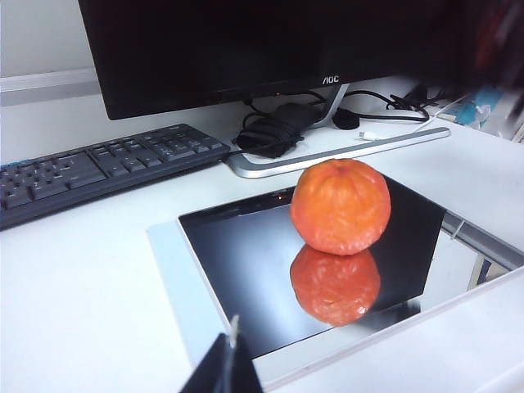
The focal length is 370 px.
Measured at the fingertips, my distance to the orange at (341, 206) is eighteen centimetres.
